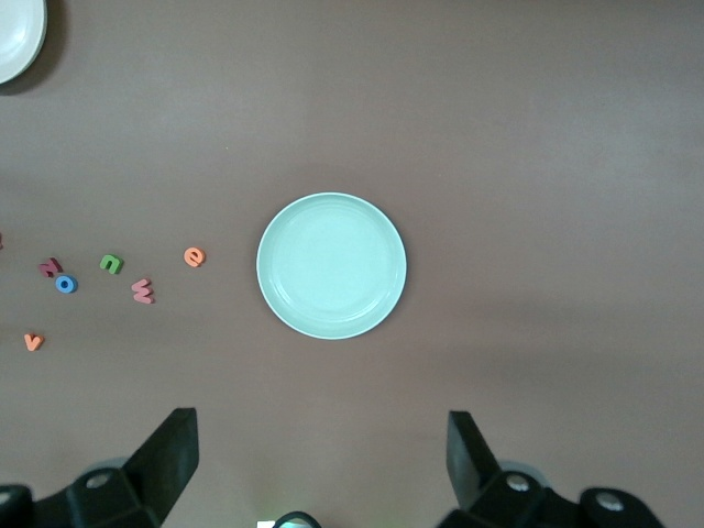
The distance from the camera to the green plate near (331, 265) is 585 millimeters.
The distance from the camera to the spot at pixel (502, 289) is 588 millimeters.
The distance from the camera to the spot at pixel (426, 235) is 578 millimeters.
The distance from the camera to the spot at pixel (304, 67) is 542 millimeters.
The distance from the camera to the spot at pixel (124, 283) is 605 millimeters.
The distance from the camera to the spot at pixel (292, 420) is 637 millimeters.
